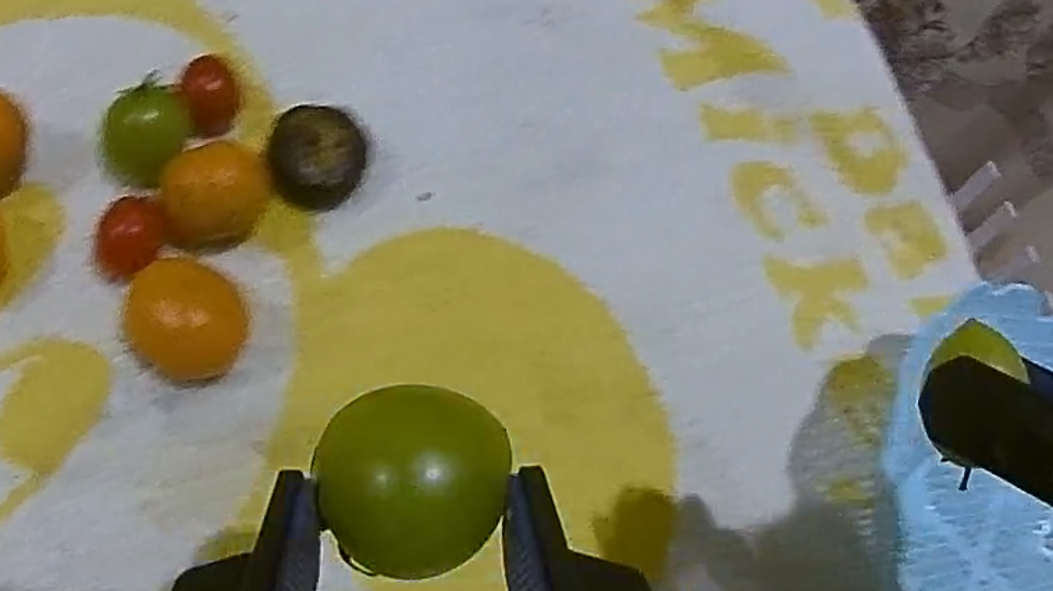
**To carry the dark round fruit at (319,156) over to the small green tomato at (145,132), should the arm head toward the right side of the frame?**
no

**In normalised coordinates running from -1 at the left edge to +1 at the right edge, is the dark round fruit at (319,156)'s horizontal coordinate negative or positive?**
negative

**In normalised coordinates running from -1 at the right edge to +1 at the left edge, is the small green tomato at (145,132)'s horizontal coordinate positive or negative?**
positive

